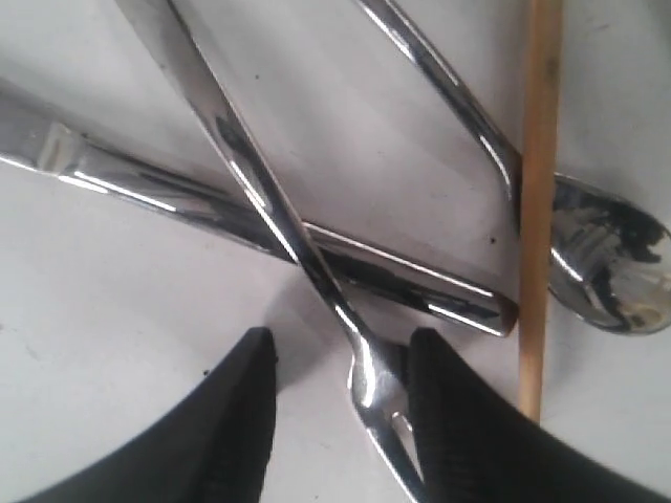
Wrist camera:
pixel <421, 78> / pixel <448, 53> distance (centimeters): 0.8
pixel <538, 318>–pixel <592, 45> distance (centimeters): 6.3
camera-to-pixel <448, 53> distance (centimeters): 11.3
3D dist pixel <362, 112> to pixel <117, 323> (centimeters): 7.2
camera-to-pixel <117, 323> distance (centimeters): 11.6
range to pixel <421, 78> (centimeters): 11.3
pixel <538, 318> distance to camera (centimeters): 12.1
